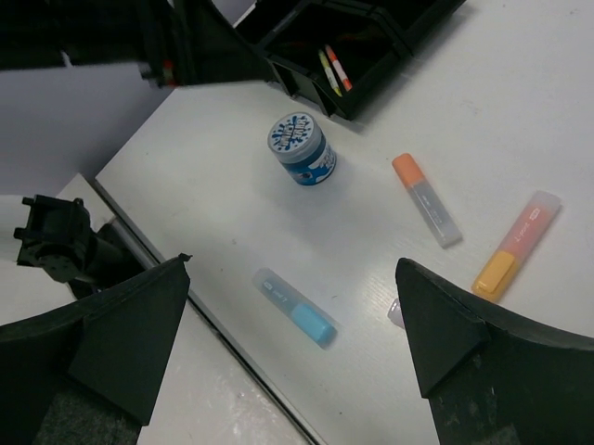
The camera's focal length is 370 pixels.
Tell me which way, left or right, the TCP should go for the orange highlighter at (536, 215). right
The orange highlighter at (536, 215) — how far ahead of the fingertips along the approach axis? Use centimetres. around 13.8 centimetres
